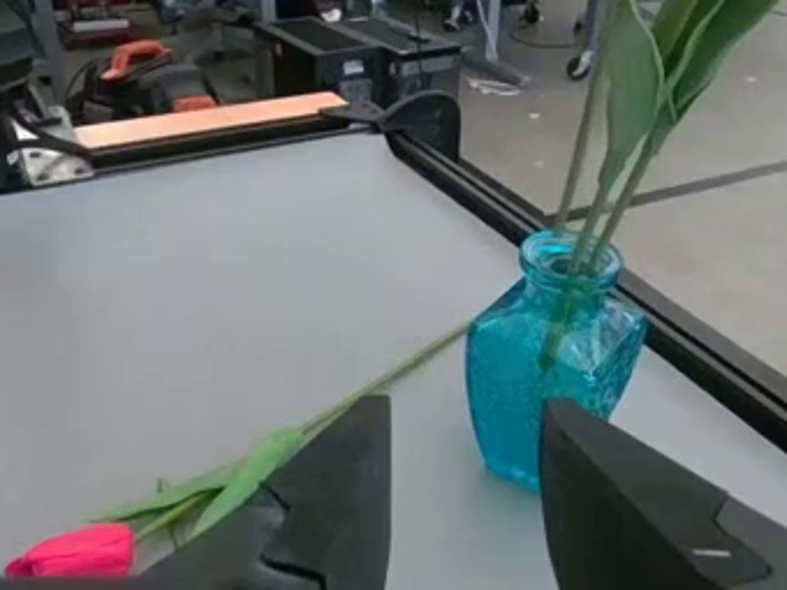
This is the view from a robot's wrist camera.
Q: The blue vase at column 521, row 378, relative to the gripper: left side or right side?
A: right
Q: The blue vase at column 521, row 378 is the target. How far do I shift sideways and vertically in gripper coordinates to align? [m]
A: right 0.044; down 0.100
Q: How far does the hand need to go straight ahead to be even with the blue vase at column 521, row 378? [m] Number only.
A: 0.208
